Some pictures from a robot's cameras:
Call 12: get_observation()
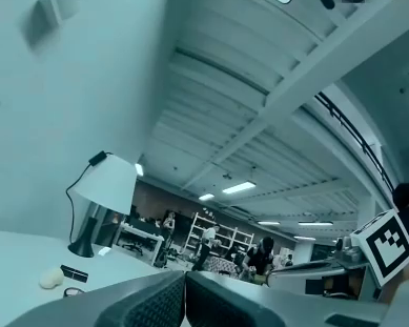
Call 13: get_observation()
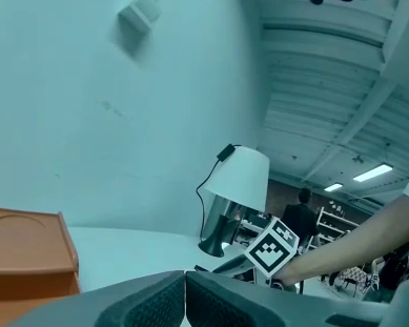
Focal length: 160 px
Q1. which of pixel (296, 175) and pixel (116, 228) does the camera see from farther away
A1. Pixel (296, 175).

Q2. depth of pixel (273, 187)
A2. Around 16.8 feet.

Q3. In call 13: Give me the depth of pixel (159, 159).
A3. Around 1.8 feet.

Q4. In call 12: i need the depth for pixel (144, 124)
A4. Around 5.5 feet.

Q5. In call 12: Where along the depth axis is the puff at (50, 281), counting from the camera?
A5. Around 0.5 feet.

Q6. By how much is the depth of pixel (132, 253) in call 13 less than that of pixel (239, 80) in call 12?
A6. 4.8 feet.

